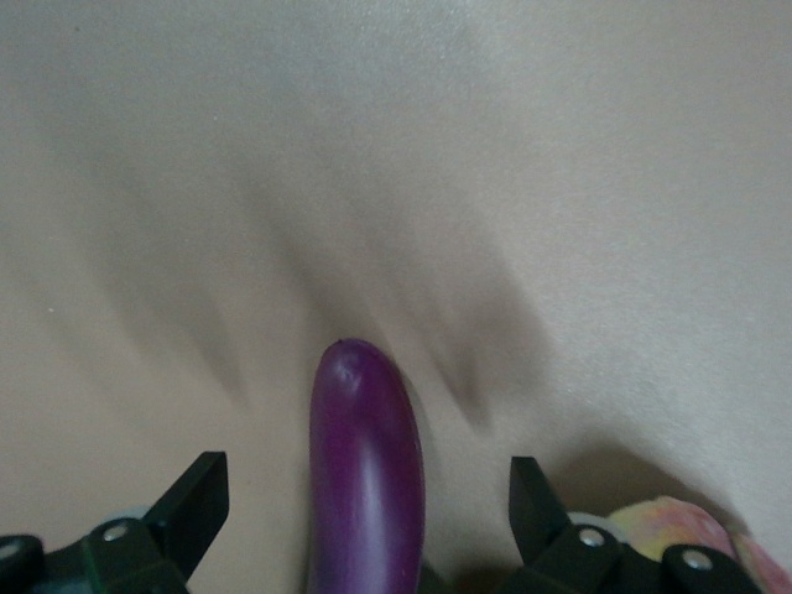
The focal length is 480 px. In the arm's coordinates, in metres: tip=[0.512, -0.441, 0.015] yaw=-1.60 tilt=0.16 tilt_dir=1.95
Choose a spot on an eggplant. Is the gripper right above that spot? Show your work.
Eggplant: pixel (368, 470)
Spot straight below the gripper: (369, 483)
Error right in the picture ≈ 0.004 m
Error up in the picture ≈ 0.015 m
Picture right, in the arm's axes = (cos(yaw), sin(yaw)) = (cos(-1.60), sin(-1.60)) = (-0.029, -1.000)
Picture up, in the arm's axes = (-sin(yaw), cos(yaw)) = (1.000, -0.029)
Move = error right · picture right + error up · picture up = 0.004 · (-0.029, -1.000) + 0.015 · (1.000, -0.029) = (0.015, -0.004) m
Goal = tip + move = (0.512, -0.441) + (0.015, -0.004) = (0.527, -0.445) m
Distance to move = √(0.015² + (-0.004)²) = 0.016 m
Lined up (within 0.02 m)? 0.016 < 0.02, so yes
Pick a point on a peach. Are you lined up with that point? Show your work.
Peach: pixel (675, 525)
Spot straight below the gripper: (369, 483)
Error right in the picture ≈ 0.096 m
Error up in the picture ≈ -0.004 m
Picture right, in the arm's axes = (cos(yaw), sin(yaw)) = (cos(-1.60), sin(-1.60)) = (-0.029, -1.000)
Picture up, in the arm's axes = (-sin(yaw), cos(yaw)) = (1.000, -0.029)
Move = error right · picture right + error up · picture up = 0.096 · (-0.029, -1.000) + (-0.004) · (1.000, -0.029) = (-0.007, -0.096) m
Goal = tip + move = (0.512, -0.441) + (-0.007, -0.096) = (0.505, -0.537) m
Distance to move = √((-0.007)² + (-0.096)²) = 0.096 m
Lined up (within 0.02 m)? 0.096 ≥ 0.02, so no
